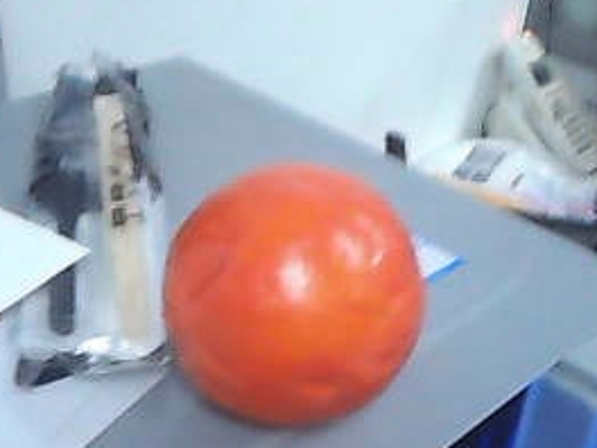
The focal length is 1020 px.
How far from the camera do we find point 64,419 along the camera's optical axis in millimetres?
303

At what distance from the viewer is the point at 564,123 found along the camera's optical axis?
1000mm

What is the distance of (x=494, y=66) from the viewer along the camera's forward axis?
3.433ft

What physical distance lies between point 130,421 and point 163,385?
20 millimetres

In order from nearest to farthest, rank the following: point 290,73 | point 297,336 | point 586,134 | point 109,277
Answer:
point 297,336 < point 109,277 < point 290,73 < point 586,134

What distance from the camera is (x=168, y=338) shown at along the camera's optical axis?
30.0 cm

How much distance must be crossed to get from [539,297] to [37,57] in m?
0.381

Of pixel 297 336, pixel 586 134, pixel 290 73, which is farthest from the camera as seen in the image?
pixel 586 134

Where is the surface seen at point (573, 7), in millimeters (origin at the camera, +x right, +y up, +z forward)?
(325, 255, 1220)

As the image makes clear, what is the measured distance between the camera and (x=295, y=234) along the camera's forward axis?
27.4cm

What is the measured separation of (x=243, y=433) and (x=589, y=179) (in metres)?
0.733

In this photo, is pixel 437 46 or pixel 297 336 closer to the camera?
pixel 297 336

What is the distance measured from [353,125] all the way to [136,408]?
2.057 feet

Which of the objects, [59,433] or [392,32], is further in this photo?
[392,32]

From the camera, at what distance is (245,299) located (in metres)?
0.271

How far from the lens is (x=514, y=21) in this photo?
1.042 metres

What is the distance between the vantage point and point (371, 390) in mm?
288

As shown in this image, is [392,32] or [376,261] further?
[392,32]

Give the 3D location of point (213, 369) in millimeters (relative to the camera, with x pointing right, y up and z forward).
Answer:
(-23, -40, 282)

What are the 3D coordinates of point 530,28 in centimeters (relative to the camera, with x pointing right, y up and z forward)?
(24.5, 20.6, 109.1)

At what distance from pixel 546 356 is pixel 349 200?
11.5 cm

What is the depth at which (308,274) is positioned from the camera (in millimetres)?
269

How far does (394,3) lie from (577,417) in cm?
59.3
